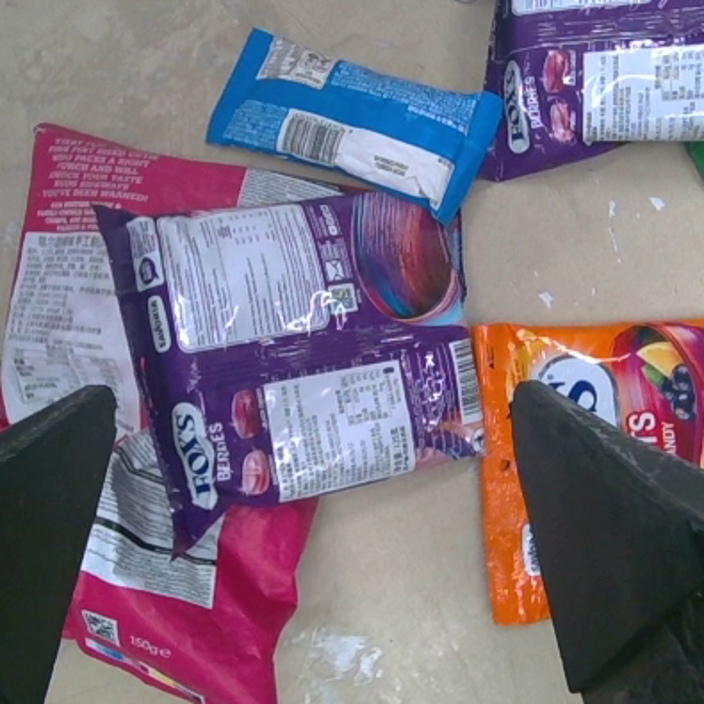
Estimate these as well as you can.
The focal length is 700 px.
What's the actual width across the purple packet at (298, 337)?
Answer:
About 141 mm.
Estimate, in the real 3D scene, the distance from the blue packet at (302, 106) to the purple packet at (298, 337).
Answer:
About 113 mm.
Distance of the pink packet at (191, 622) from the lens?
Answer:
About 251 mm.
